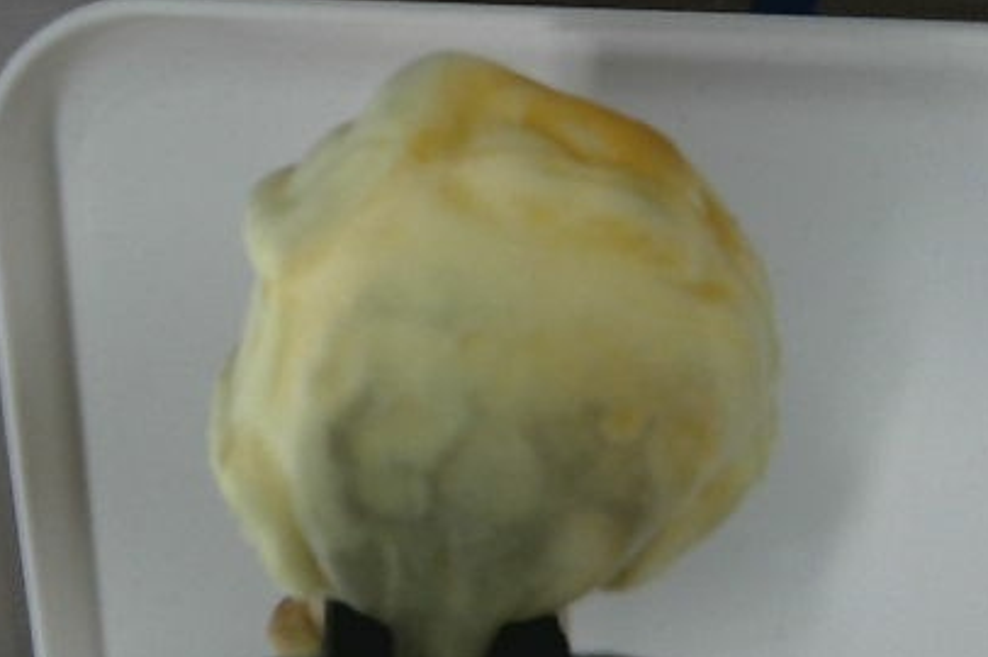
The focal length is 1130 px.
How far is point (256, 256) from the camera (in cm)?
14.8
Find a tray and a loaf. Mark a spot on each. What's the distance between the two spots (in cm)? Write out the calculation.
Tray: pixel (925, 422), depth ≈ 20.7 cm
Loaf: pixel (500, 375), depth ≈ 13.3 cm
Offset in the image plane ≈ 9.0 cm
Depth offset = 20.7 - 13.3 = 7.4 cm
Straight-line distance = sqrt(offset in the image plane^2 + depth offset^2) = sqrt(9.0^2 + 7.4^2) = 11.7 cm
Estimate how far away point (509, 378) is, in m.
0.133
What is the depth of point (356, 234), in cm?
13.9
